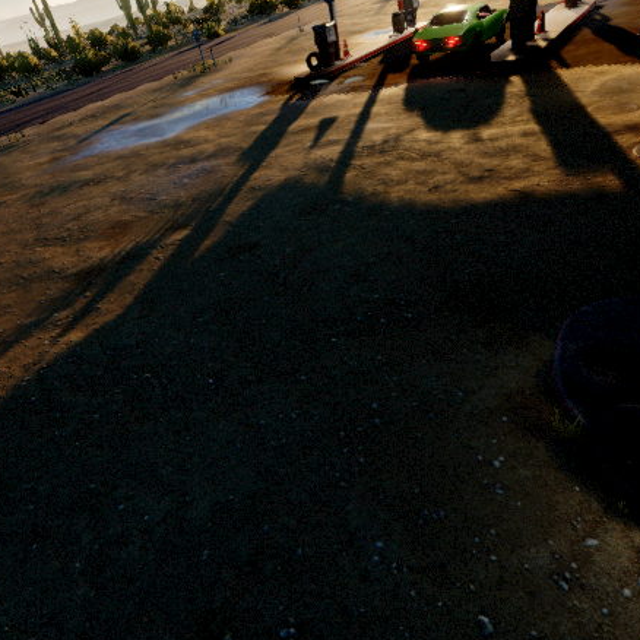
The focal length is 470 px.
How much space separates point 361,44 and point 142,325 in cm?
2220

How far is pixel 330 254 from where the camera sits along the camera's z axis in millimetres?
7020

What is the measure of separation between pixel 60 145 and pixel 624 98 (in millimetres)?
16832

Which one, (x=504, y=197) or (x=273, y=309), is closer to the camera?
(x=273, y=309)

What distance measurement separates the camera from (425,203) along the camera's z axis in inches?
311

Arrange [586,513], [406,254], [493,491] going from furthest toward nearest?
[406,254] > [493,491] > [586,513]

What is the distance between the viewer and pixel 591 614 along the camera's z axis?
122 inches

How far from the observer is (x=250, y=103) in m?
16.3

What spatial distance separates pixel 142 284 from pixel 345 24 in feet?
94.5

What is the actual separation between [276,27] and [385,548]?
130 feet

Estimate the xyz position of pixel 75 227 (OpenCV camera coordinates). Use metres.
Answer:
(-5.31, -2.02, 9.64)

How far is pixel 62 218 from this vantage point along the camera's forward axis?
10.2m

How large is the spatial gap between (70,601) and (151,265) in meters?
5.30

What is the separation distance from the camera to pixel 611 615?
10.1 feet

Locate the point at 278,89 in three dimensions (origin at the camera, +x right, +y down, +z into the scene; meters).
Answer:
(-1.65, -8.92, 17.51)

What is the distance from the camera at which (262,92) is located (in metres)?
17.5

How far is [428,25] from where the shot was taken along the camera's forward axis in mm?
15926

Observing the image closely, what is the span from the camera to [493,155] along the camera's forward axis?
29.2 feet

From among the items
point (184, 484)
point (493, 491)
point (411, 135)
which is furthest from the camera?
point (411, 135)

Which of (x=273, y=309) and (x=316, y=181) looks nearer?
(x=273, y=309)

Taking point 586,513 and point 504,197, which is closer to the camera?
point 586,513

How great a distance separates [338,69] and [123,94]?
1141cm

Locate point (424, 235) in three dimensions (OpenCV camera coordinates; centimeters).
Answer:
(153, -127, 701)
